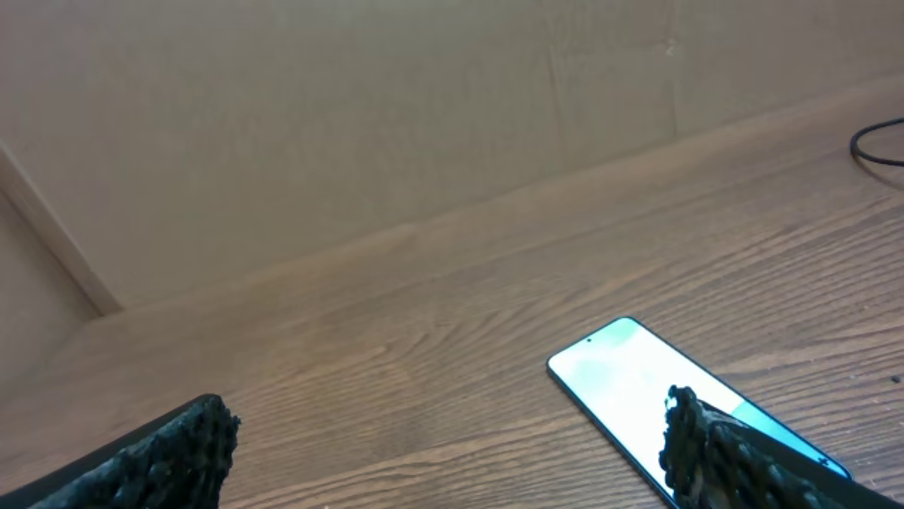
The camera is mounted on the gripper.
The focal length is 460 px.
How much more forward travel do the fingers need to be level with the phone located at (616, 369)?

16.7 cm.

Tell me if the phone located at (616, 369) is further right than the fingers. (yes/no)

Yes.

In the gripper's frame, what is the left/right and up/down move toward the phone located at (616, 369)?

Right: 10.8 cm and down: 12.8 cm.

